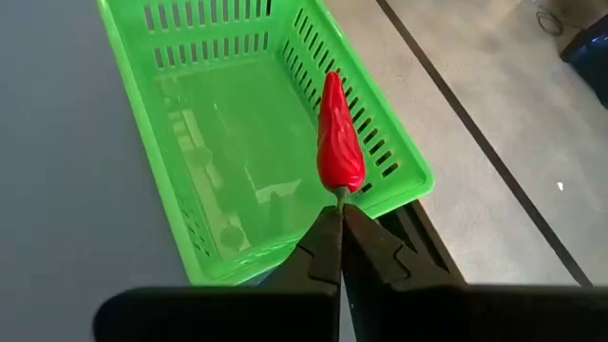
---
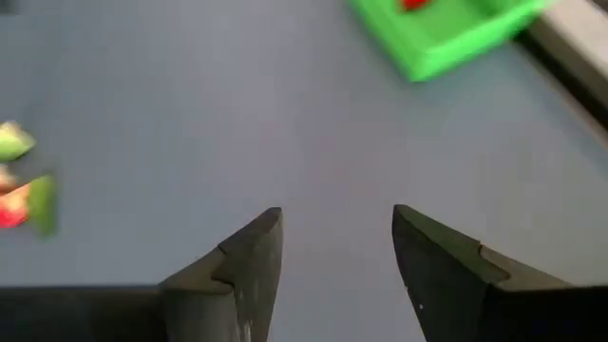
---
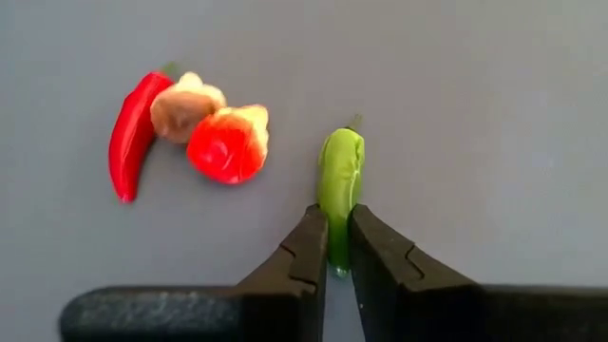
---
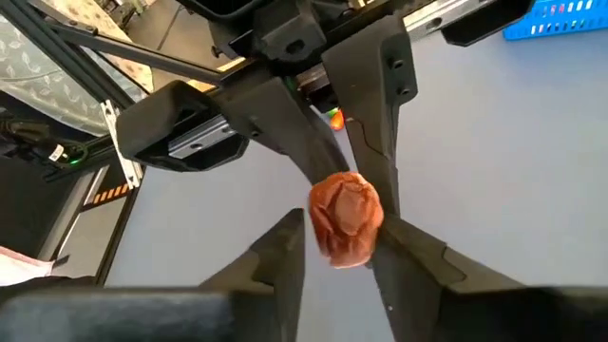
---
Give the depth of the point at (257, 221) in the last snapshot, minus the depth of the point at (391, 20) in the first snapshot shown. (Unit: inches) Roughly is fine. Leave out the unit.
-54
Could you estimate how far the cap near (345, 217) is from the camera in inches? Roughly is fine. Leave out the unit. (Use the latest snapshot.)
4
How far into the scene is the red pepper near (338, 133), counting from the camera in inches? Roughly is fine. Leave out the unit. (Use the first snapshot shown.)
5
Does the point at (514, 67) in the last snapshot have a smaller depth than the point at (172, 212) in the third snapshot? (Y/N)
N
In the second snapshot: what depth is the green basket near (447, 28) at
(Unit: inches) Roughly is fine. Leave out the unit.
11
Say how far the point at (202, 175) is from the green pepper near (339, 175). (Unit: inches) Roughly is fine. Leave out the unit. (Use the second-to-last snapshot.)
2
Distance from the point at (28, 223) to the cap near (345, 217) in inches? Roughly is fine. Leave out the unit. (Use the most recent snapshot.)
98
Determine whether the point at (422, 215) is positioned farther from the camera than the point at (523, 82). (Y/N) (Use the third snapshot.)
N
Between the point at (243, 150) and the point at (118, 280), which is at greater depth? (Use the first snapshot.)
point at (243, 150)
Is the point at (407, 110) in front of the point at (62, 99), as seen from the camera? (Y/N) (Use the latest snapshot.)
Y
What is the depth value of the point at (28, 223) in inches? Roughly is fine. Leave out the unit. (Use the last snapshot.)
74
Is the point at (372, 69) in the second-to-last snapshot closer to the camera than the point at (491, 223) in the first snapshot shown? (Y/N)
Y
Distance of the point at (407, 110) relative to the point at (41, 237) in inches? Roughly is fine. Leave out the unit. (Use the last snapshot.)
94
